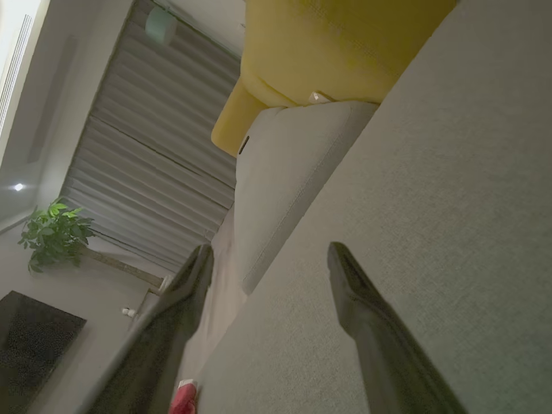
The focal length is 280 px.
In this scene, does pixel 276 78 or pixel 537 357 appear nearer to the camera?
pixel 537 357

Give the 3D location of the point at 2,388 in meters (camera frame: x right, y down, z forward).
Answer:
(-1.919, 1.265, 1.740)

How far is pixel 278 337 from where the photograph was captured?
32.4 centimetres

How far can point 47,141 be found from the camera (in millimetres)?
3333

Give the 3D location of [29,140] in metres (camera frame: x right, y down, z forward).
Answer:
(-2.730, -0.743, 3.047)

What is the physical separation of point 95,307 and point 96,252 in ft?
2.569

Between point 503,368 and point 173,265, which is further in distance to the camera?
point 173,265

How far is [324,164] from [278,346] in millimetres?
428

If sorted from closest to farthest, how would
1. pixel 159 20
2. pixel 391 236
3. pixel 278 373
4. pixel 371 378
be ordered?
pixel 371 378
pixel 391 236
pixel 278 373
pixel 159 20

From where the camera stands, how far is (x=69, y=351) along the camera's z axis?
230.2 cm

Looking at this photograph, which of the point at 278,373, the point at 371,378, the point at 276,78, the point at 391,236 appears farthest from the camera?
the point at 276,78

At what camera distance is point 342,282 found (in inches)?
3.59

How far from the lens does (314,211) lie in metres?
0.441

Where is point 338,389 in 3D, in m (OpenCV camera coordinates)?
(0.049, 0.140, 0.207)

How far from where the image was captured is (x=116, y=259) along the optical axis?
3.479 metres

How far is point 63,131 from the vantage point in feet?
11.183

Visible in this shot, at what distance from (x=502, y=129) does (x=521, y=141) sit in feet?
0.073

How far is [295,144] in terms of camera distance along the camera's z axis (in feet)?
2.711

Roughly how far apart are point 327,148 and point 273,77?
0.764 metres

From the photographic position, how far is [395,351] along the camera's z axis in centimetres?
6.5

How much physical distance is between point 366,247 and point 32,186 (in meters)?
4.503

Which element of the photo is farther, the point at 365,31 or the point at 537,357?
the point at 365,31

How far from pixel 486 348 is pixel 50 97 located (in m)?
4.097
